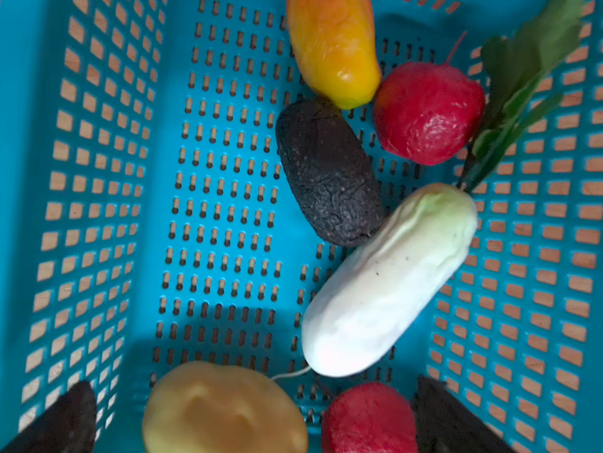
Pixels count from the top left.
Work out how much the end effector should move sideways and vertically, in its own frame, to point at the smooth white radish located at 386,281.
Right by 7.5cm; down by 2.8cm
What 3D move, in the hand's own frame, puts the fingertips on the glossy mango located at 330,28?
Right by 4.3cm; up by 8.9cm; forward by 13.5cm
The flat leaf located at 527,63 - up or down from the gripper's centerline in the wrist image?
Up
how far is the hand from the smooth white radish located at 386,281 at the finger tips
11.5cm
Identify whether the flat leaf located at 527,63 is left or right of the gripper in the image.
Right
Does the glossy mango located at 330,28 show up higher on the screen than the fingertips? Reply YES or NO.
YES
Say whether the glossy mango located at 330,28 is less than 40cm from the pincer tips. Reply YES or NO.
YES
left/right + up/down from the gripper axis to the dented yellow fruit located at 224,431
Left by 1.4cm; down by 8.2cm
